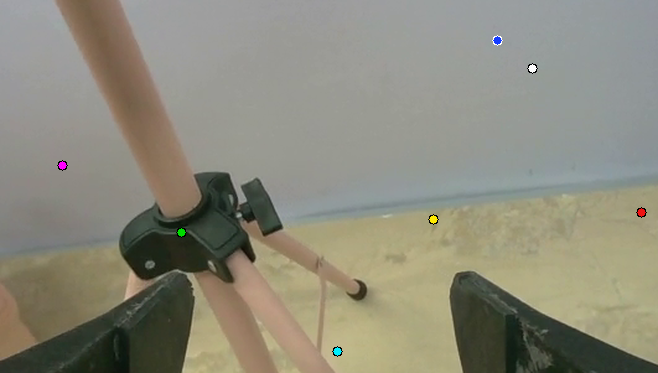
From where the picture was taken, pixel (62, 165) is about 0.637 m away.
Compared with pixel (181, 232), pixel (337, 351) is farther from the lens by 0.268 m.
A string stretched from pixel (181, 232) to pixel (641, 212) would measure 0.522 m.
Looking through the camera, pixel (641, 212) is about 0.571 m away.
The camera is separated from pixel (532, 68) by 0.560 m.
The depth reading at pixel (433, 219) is 0.615 m.
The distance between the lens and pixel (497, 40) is 0.543 m.
